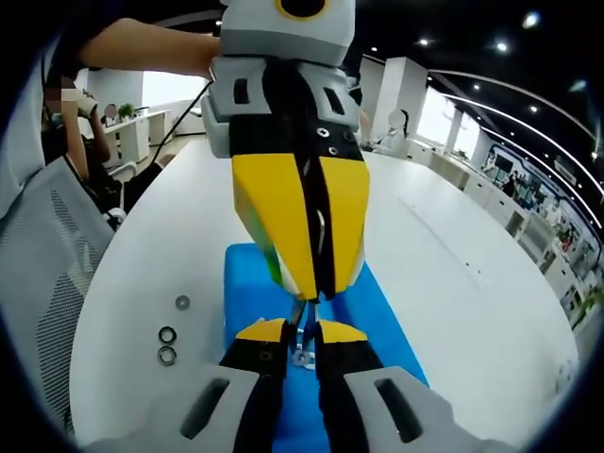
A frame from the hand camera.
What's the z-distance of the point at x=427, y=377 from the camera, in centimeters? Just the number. 12.9
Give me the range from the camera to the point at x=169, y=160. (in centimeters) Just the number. 71.1
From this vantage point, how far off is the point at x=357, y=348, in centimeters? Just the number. 7.3
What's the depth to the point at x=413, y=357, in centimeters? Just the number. 10.1
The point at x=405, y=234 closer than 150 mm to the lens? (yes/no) No.
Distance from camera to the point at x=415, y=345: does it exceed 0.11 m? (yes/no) Yes.
